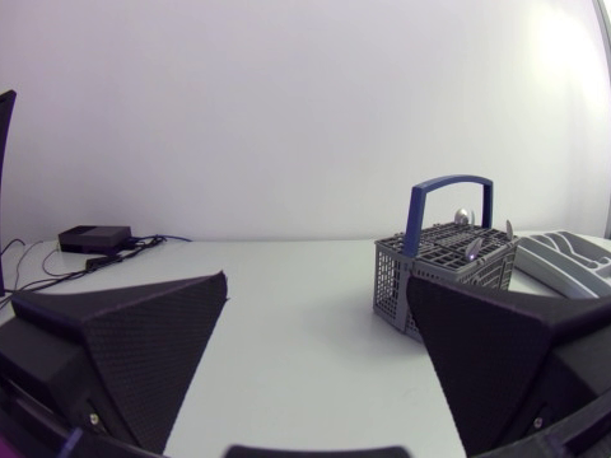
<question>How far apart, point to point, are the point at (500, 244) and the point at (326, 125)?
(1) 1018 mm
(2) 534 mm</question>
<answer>(2)</answer>
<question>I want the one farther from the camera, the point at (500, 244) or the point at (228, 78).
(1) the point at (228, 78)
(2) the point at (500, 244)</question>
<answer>(1)</answer>
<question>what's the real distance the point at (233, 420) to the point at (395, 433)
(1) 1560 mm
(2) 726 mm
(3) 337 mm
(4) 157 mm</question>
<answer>(4)</answer>
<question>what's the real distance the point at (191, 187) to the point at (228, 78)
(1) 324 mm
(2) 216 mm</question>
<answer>(1)</answer>
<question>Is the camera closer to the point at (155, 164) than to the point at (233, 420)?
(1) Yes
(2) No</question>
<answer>(2)</answer>
